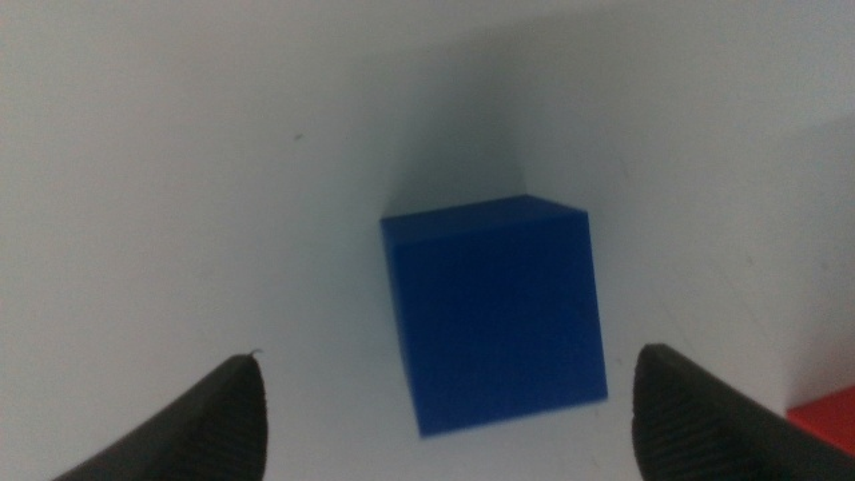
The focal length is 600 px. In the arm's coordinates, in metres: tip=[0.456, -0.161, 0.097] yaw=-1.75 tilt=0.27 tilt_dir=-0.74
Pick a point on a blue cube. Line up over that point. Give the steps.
Blue cube: pixel (494, 314)
Going straight down, the gripper lands at: (431, 343)
Gap right in the picture ≈ 0.015 m
Gap up in the picture ≈ 0.006 m
Picture right, in the arm's axes = (cos(yaw), sin(yaw)) = (cos(-1.75), sin(-1.75)) = (-0.178, -0.984)
Picture up, in the arm's axes = (-sin(yaw), cos(yaw)) = (0.984, -0.178)
Move = gap right × picture right + gap up × picture up = 0.015 × (-0.178, -0.984) + 0.006 × (0.984, -0.178) = (0.003, -0.016) m
Target = tip + move = (0.456, -0.161) + (0.003, -0.016) = (0.459, -0.177) m
Distance to move = √(0.003² + (-0.016)²) = 0.016 m
Already lined up (within 0.02 m)? 0.016 < 0.02, so yes
